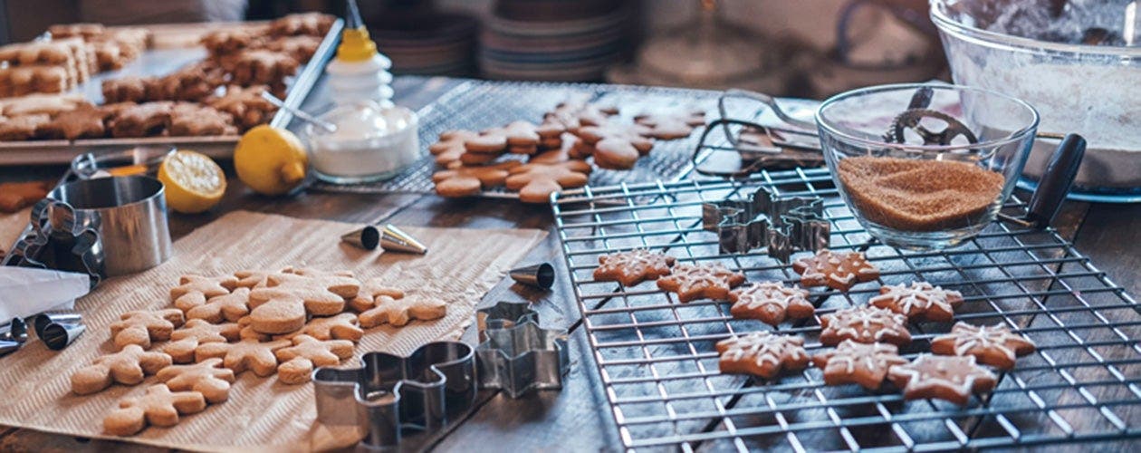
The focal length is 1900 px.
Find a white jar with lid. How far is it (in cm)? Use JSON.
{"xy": [364, 143], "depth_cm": 141.5}
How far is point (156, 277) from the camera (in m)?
1.24
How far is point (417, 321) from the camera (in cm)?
115.2
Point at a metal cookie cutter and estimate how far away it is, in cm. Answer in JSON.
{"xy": [397, 391], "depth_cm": 101.3}
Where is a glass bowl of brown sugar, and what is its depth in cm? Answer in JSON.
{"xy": [925, 158], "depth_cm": 117.2}
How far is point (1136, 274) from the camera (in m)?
1.18
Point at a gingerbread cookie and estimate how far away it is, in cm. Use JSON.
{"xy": [983, 343], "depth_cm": 102.1}
